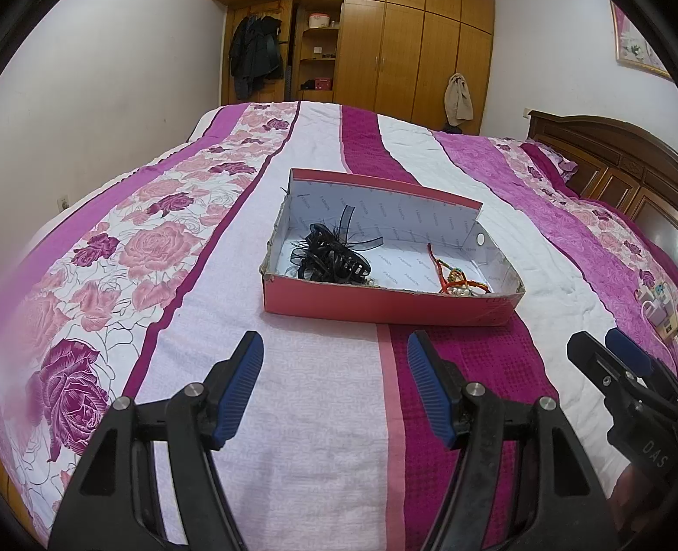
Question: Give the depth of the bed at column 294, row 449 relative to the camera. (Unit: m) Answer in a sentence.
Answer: The distance between the lens and the bed at column 294, row 449 is 0.146 meters.

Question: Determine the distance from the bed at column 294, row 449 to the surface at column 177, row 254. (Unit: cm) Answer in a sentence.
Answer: Measured point to point, the bed at column 294, row 449 and the surface at column 177, row 254 are 25.5 centimeters apart.

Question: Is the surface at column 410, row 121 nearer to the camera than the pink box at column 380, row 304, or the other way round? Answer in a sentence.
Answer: Of the two, the pink box at column 380, row 304 and the surface at column 410, row 121, the one nearest the camera is the pink box at column 380, row 304.

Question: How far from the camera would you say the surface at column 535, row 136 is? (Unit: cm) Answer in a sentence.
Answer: From the viewpoint of this photo, the surface at column 535, row 136 is 137.6 centimeters away.

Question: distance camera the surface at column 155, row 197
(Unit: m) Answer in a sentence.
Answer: Relative to the camera, the surface at column 155, row 197 sits at a depth of 0.399 meters.

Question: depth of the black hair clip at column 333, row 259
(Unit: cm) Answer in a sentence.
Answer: The black hair clip at column 333, row 259 lies at roughly 25.3 centimeters from the camera.

